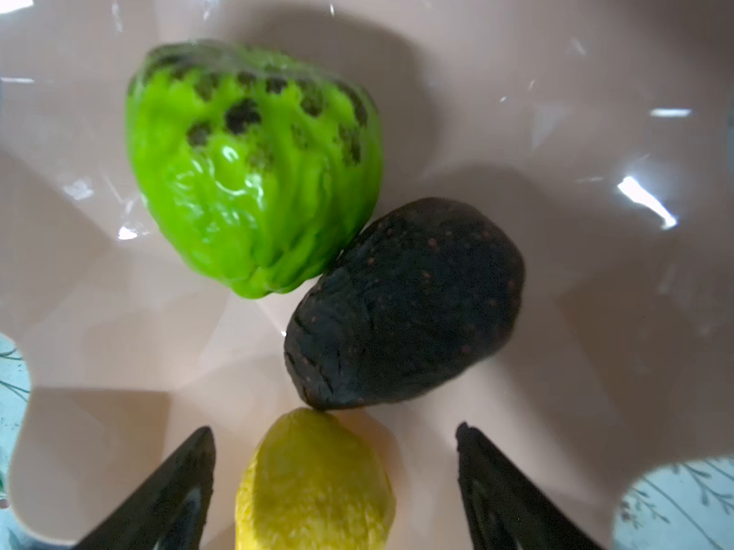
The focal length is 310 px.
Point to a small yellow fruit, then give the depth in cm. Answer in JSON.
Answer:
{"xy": [314, 482], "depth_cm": 9.4}

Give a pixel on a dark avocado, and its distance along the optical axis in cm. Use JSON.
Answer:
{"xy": [401, 328], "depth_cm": 8.4}

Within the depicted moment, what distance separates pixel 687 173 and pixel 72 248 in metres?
0.19

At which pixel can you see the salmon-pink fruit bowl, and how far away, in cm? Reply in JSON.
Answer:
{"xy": [102, 294], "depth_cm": 11.8}

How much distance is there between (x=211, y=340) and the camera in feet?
0.45

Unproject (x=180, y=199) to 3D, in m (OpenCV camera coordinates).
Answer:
(-0.041, -0.015, 0.065)

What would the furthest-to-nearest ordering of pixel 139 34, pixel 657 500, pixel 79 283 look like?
pixel 657 500
pixel 79 283
pixel 139 34

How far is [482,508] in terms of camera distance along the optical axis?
8.7cm

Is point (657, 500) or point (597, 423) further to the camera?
point (657, 500)

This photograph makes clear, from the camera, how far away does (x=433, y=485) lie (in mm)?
126

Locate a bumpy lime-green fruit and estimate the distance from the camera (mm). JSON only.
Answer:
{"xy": [251, 173], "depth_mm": 61}

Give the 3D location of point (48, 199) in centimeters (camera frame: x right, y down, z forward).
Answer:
(-11.2, -2.5, 10.0)

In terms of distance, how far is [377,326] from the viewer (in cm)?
8.6

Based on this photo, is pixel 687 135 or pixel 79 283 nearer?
pixel 687 135

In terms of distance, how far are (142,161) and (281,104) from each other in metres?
0.03

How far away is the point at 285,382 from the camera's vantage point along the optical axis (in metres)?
0.15

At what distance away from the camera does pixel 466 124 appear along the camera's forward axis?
0.10 m

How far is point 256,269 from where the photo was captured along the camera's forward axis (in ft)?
0.25

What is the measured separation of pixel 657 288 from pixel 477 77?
7.5cm

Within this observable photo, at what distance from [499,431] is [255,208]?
0.367 ft

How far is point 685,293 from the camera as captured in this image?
89 millimetres
